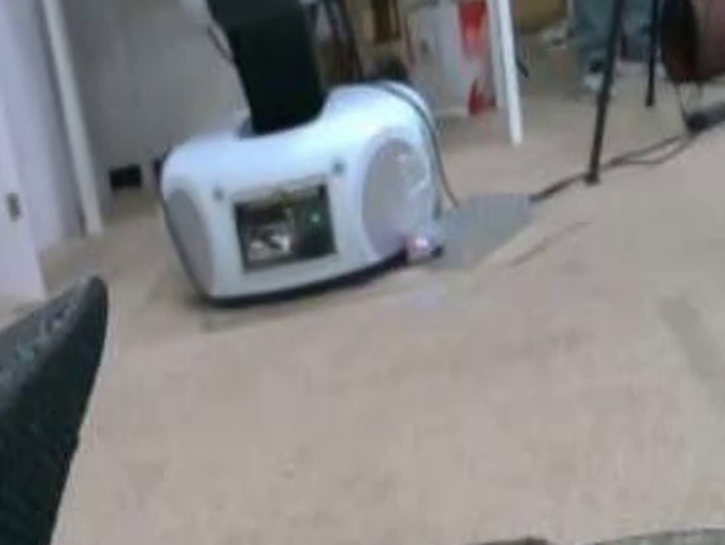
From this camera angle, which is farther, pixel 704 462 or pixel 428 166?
pixel 428 166

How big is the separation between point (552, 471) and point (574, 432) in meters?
0.079

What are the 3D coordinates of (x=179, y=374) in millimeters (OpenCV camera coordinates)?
(-304, 129, 1460)

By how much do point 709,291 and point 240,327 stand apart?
0.811 meters

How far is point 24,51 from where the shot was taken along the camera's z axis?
261.7 cm

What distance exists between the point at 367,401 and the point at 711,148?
4.006ft

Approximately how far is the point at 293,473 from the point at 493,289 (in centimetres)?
55.5

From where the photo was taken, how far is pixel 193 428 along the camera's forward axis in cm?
127.3

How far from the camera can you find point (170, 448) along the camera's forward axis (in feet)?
4.024

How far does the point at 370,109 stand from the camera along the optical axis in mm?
1691

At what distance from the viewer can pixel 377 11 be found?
4210 mm

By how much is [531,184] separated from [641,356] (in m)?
0.896

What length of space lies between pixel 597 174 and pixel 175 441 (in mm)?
1145

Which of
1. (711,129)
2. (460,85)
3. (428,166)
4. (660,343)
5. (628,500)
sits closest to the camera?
(628,500)

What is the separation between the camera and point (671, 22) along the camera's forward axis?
284.1cm

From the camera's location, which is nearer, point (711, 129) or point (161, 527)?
point (161, 527)

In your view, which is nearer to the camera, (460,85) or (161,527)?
(161,527)

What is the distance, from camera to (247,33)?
1764 millimetres

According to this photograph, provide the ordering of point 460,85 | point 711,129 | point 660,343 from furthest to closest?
1. point 460,85
2. point 711,129
3. point 660,343

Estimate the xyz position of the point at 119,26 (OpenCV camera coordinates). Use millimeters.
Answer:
(-920, -699, 3371)

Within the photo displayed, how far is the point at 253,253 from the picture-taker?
1.728 m

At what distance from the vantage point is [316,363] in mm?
1390

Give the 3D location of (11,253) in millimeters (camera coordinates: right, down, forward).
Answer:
(-936, -36, 2350)
